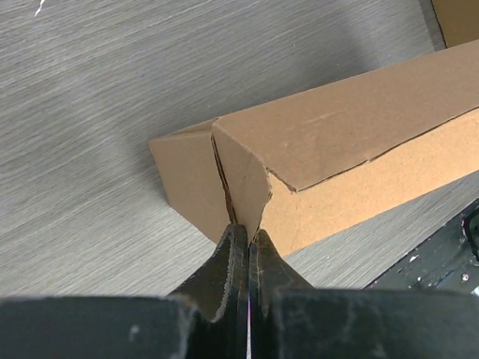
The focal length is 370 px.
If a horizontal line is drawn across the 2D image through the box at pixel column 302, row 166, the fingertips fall below it.
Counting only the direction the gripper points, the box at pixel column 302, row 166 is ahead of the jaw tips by 1.5 cm.
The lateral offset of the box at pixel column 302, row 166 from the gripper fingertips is 2.1 cm right.
